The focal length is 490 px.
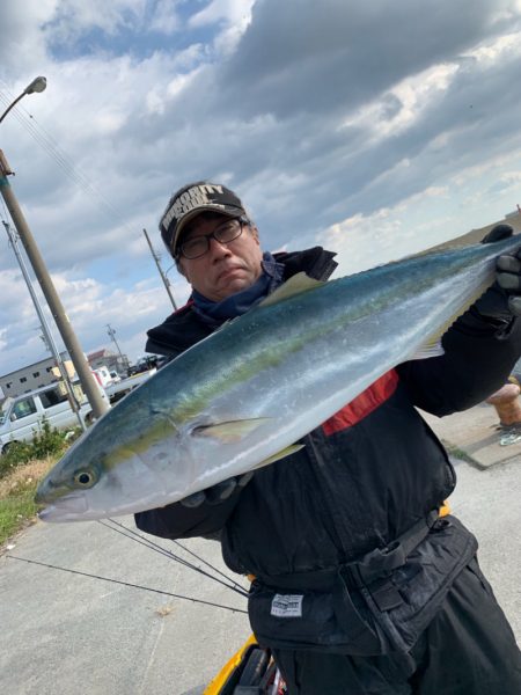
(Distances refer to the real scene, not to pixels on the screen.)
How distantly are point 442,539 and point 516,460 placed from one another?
10.9ft

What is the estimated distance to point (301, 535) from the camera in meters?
1.91

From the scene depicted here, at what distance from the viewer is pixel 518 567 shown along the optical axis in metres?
3.44

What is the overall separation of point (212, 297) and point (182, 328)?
217 mm

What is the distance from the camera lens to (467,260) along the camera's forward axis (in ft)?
7.04

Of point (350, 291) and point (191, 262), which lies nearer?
point (350, 291)

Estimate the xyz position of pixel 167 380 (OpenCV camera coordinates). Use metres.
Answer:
(-0.34, 0.12, 1.81)

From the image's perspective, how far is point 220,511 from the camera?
75.7 inches

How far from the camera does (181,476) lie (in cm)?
167

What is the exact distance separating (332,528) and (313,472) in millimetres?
223

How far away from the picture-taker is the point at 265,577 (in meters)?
2.01

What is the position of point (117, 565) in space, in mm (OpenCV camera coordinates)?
(-1699, 2593, 5867)

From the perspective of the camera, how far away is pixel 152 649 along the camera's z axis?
4004 millimetres

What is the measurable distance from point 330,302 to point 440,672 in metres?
1.47

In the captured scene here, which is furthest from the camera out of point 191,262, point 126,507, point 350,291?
point 191,262

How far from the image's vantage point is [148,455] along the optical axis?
1.71m

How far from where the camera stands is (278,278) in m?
2.45

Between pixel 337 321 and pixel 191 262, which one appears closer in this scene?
pixel 337 321

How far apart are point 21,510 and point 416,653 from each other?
31.0ft

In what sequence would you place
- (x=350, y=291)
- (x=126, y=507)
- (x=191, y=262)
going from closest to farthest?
(x=126, y=507) → (x=350, y=291) → (x=191, y=262)

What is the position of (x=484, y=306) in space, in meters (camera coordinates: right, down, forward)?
(0.92, -0.17, 2.03)

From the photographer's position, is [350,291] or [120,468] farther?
[350,291]

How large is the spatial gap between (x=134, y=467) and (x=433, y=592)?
1.22 metres
